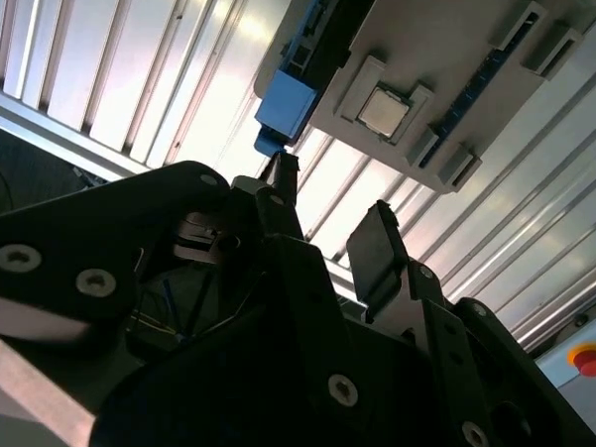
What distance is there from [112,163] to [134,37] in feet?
0.41

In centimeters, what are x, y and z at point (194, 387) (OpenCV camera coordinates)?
(-1.7, 2.6, 6.4)

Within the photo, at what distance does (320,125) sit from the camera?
0.34 meters

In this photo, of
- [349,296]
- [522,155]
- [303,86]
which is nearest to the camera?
[303,86]

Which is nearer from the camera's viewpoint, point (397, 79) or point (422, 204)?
point (397, 79)

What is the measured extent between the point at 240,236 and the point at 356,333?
1.69 inches

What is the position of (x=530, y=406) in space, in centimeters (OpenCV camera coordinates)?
(5.6, 4.4, 9.3)

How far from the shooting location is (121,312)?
0.07 meters

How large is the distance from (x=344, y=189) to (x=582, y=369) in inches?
12.73

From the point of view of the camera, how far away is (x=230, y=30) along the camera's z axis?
316 millimetres

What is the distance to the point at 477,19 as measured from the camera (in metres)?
0.29

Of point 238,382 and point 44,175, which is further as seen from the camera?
point 44,175

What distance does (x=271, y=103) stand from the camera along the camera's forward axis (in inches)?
7.33

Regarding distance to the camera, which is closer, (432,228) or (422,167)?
(422,167)

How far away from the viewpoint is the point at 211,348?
0.07 m

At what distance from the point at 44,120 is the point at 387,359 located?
0.40 meters

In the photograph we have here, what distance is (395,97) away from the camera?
0.32 metres

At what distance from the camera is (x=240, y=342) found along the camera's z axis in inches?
2.95

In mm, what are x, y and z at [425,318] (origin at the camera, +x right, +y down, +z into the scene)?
(32, 24, 97)

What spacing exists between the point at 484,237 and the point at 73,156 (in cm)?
42.0

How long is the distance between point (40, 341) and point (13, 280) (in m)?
0.01

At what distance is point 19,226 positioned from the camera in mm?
72

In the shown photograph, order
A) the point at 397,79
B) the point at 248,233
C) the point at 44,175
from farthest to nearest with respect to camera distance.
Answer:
the point at 44,175
the point at 397,79
the point at 248,233
